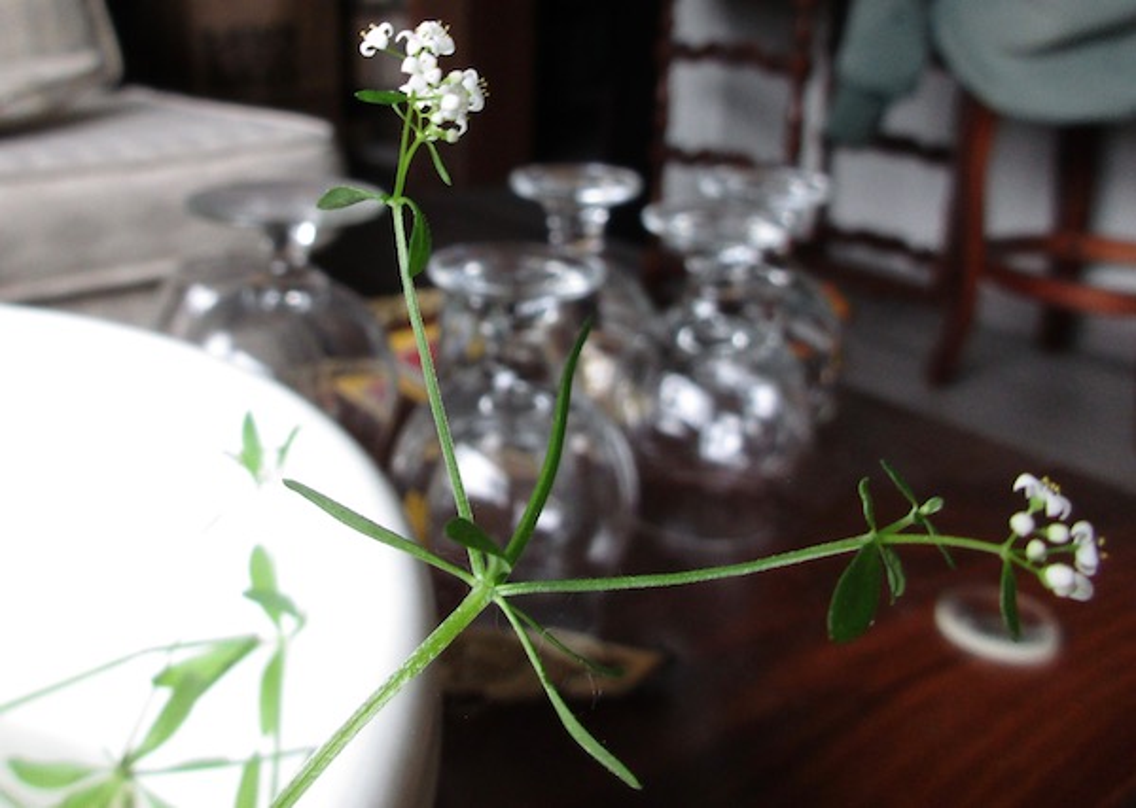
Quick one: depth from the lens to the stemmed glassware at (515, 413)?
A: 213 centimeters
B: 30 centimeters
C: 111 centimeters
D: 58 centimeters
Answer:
D
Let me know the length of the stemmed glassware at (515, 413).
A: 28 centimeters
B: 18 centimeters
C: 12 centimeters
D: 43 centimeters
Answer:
C
